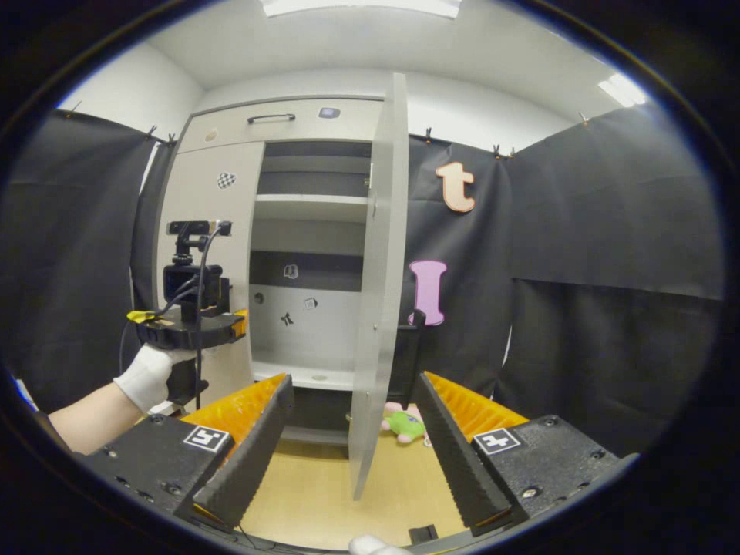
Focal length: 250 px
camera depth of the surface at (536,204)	94.6 centimeters
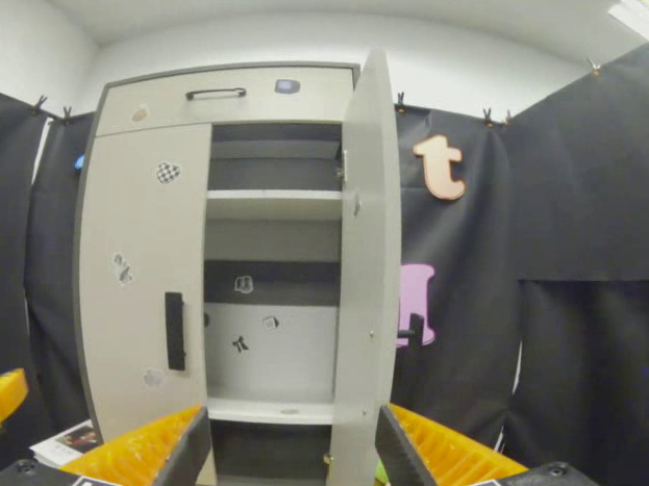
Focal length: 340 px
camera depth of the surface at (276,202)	60.9 centimeters
